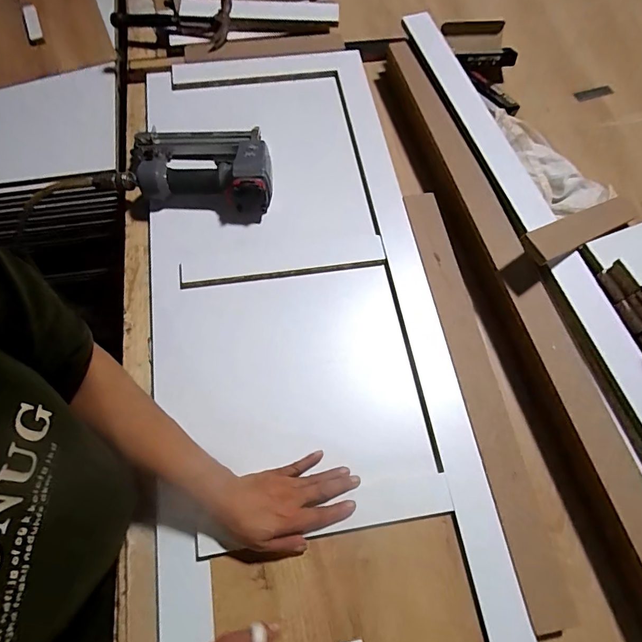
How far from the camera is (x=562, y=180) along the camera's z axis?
0.686 metres

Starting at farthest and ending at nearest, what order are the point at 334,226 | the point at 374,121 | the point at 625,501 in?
the point at 374,121 > the point at 334,226 > the point at 625,501

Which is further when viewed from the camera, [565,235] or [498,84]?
[498,84]

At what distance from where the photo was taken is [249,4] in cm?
80.1

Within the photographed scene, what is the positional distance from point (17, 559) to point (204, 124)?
76.6 cm

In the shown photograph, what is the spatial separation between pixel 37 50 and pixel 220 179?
0.611 m

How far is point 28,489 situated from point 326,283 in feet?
1.465

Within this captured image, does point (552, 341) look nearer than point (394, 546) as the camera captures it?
No

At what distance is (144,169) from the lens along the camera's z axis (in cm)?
62.1

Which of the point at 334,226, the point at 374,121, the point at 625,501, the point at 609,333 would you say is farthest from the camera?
the point at 374,121

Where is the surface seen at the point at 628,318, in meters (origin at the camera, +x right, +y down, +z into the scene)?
(0.395, -0.001, 0.511)

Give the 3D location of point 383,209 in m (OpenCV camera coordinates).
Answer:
(0.103, -0.179, 0.669)

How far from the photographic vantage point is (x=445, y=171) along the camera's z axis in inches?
25.69

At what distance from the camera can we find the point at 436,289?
58.3 cm

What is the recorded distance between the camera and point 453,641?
400 millimetres

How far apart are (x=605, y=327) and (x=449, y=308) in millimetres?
197

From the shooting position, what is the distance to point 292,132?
30.75 inches

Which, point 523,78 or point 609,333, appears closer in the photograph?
point 609,333

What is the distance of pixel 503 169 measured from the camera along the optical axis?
0.683m

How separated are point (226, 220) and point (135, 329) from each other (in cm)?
22.1

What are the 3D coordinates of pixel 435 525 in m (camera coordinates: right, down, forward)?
(0.136, 0.245, 0.451)

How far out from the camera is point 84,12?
0.993 m

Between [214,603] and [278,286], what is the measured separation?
0.415 metres
